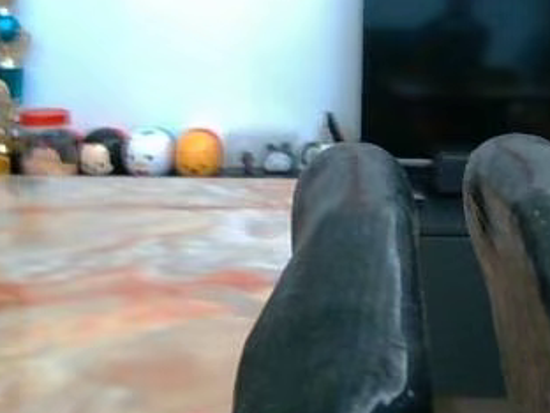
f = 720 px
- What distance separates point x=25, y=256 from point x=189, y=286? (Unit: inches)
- That's roughly 6.9 in.
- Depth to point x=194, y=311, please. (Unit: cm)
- About 53.2 cm.
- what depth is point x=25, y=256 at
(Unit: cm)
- Roughly 66.0 cm from the viewpoint.
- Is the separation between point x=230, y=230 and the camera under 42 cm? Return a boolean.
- False
